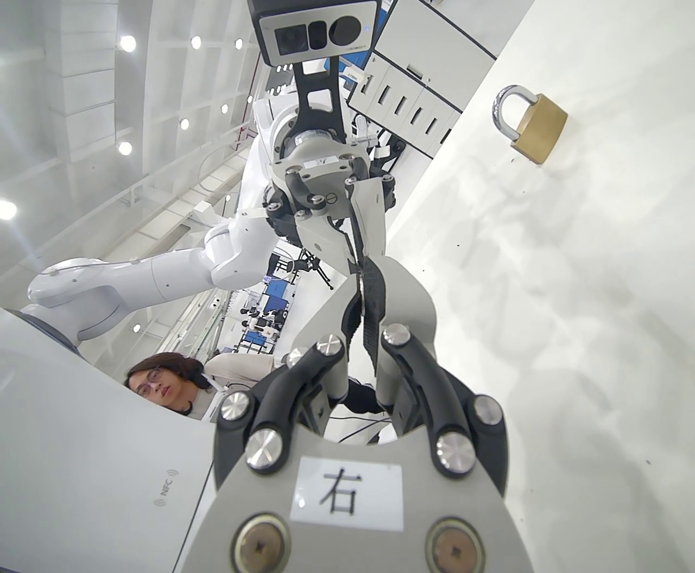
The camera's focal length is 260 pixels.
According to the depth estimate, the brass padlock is twenty centimetres from the camera.
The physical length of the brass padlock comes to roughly six centimetres.
